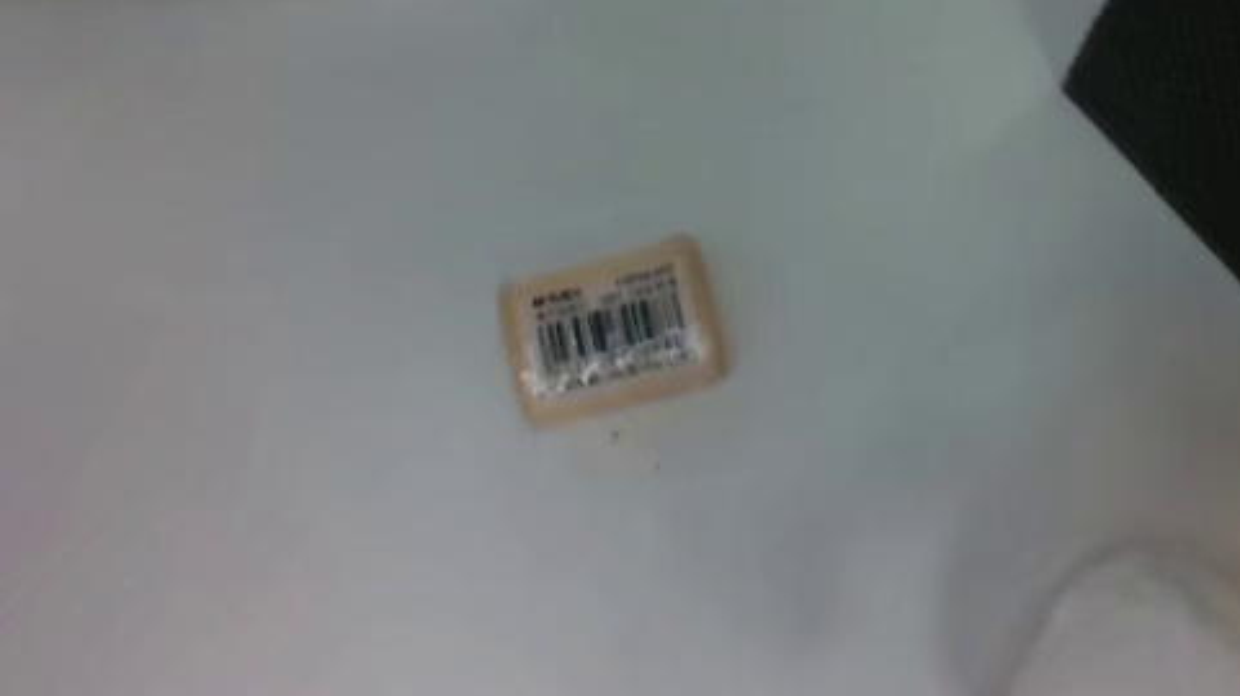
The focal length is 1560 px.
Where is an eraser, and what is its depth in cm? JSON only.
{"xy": [609, 333], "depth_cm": 24.8}
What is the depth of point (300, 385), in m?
0.250
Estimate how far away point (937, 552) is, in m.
0.245
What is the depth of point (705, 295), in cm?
25.0
